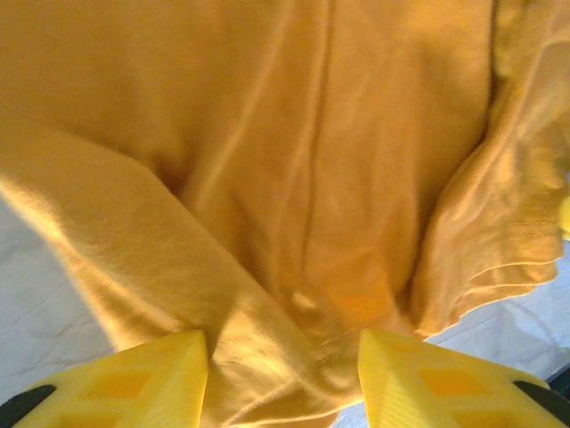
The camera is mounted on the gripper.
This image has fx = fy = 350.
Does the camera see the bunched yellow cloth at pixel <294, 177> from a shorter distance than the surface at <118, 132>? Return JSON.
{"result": false}
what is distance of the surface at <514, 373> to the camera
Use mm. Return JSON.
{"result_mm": 65}
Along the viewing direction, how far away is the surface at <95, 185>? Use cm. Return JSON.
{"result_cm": 7.7}
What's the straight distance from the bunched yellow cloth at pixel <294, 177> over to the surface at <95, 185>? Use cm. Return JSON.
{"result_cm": 5.2}
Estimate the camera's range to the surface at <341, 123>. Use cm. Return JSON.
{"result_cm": 10.8}
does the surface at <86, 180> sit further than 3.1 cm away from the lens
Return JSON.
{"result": true}
